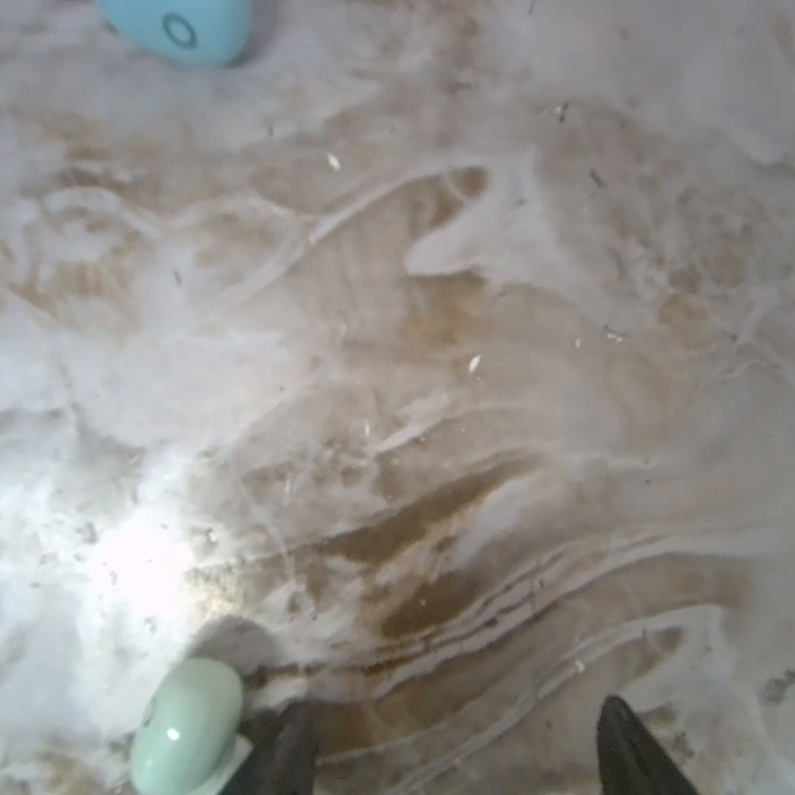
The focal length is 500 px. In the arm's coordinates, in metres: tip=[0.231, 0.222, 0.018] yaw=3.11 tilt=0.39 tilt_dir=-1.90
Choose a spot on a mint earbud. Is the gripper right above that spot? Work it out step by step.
Mint earbud: at (186, 730)
Where the gripper would land: (458, 708)
Gap right in the picture ~ -0.048 m
Gap up in the picture ~ 0.005 m (measured in the arm's xy plane; from this camera angle, the point appears below the landing spot)
Picture right, in the arm's axes = (cos(yaw), sin(yaw)) = (cos(3.11), sin(3.11)) = (-1.000, 0.032)
Picture up, in the arm's axes = (-sin(yaw), cos(yaw)) = (-0.032, -1.000)
Move = gap right * picture right + gap up * picture up = -0.048 * (-1.000, 0.032) + 0.005 * (-0.032, -1.000) = (0.048, -0.007) m
Goal = tip + move = (0.231, 0.222) + (0.048, -0.007) = (0.279, 0.215) m
Distance to move = sqrt(0.048**2 + (-0.007)**2) = 0.049 m
Lined up (within 0.02 m)? 0.049 >= 0.02, so no
